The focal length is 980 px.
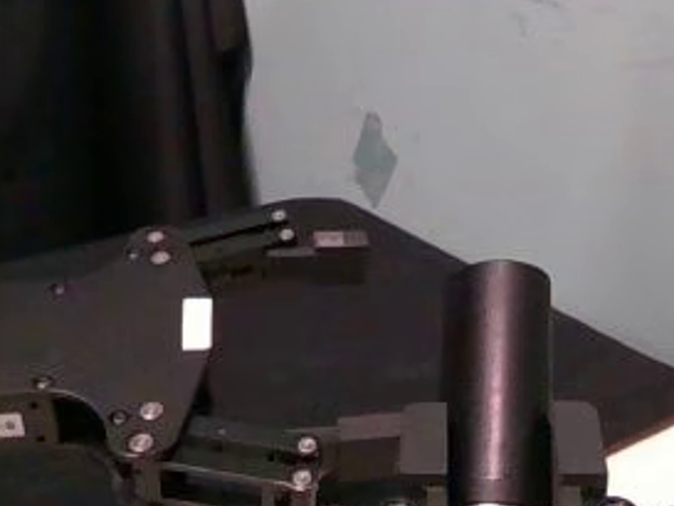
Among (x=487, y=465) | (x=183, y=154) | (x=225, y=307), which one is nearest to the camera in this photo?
(x=487, y=465)

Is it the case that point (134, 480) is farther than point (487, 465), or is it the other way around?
point (134, 480)

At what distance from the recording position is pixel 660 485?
0.412 metres

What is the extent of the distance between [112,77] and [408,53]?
364mm

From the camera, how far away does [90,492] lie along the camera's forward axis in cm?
45.9

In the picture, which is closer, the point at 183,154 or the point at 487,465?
the point at 487,465

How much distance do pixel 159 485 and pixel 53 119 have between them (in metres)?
0.694

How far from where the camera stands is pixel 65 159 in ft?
3.028

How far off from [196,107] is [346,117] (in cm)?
19.4

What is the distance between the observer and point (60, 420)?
28.2cm

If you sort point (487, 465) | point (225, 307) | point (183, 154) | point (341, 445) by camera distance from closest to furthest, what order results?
1. point (487, 465)
2. point (341, 445)
3. point (225, 307)
4. point (183, 154)

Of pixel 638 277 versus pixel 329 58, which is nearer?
pixel 638 277

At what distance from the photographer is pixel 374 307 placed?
1.992 feet

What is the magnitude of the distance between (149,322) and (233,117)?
65.6cm

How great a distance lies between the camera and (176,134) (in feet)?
2.946

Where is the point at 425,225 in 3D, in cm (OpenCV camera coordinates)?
(6.5, -2.0, 70.2)

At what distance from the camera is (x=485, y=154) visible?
61.6 cm

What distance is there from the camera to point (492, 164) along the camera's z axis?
0.613m

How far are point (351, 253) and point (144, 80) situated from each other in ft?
2.000

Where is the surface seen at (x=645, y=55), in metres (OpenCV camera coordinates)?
(0.156, -0.100, 0.472)

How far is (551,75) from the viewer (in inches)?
21.26

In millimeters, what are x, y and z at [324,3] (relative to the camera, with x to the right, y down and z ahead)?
(-10, -195, 750)

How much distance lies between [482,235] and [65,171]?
1.481ft
